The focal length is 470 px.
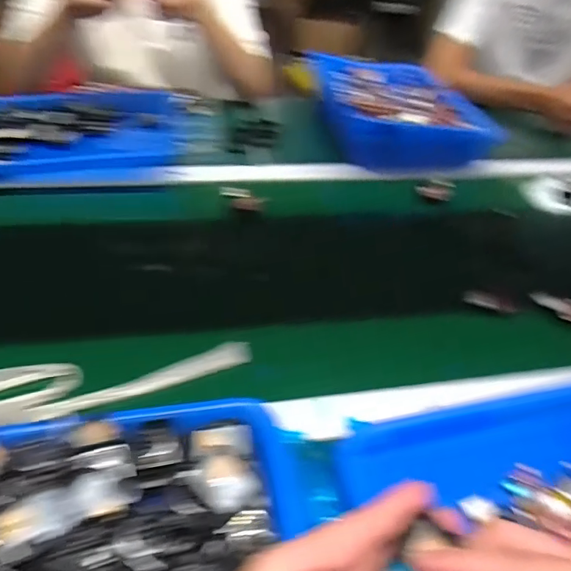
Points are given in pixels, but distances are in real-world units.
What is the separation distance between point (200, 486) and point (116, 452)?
75 mm

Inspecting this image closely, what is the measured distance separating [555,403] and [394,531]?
284 mm

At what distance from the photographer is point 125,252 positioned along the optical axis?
1036 millimetres

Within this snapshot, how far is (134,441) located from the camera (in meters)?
0.368

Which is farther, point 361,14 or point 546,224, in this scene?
point 361,14

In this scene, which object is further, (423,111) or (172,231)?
(172,231)

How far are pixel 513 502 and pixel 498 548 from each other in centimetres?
17.9

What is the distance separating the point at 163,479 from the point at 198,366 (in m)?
0.122

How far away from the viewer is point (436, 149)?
72.2cm

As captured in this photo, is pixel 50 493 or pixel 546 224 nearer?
pixel 50 493

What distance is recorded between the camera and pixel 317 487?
35.5 cm

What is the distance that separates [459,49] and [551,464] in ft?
3.261

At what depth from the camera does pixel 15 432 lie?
353mm

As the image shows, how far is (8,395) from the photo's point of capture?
396 millimetres

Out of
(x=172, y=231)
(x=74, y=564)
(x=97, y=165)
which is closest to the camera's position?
(x=74, y=564)

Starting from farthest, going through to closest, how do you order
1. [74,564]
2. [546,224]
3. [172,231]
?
[546,224] → [172,231] → [74,564]

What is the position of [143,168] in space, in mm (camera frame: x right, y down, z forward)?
(-220, -181, 729)

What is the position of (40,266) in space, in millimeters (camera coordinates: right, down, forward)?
(-486, -37, 934)

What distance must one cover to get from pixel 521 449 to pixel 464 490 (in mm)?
66

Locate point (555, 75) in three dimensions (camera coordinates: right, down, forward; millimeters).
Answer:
(652, -506, 1136)

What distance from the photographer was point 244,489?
346 mm

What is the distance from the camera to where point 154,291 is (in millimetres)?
1051

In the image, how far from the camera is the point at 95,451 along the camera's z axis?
1.163 feet
